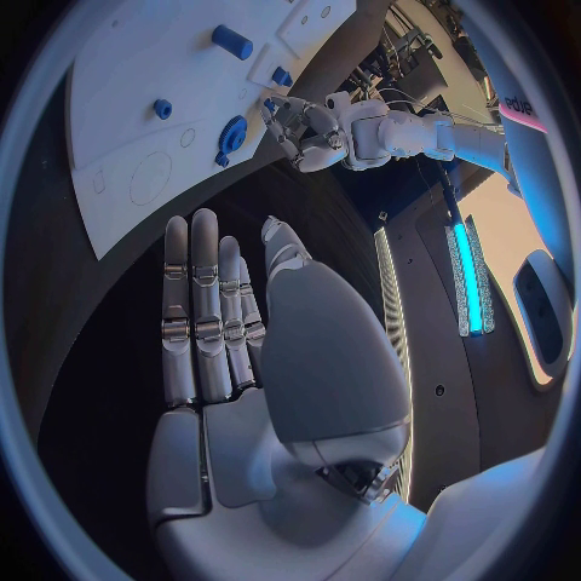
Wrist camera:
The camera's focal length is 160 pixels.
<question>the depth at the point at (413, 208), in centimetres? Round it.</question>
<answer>222 cm</answer>
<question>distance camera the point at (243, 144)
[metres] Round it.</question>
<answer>0.30 m</answer>
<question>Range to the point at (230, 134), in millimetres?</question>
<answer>213 mm</answer>
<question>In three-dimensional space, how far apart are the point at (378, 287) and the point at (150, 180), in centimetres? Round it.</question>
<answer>256 cm</answer>
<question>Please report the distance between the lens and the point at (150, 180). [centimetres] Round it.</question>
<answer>14 cm</answer>
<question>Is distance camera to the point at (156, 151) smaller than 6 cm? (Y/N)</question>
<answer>N</answer>
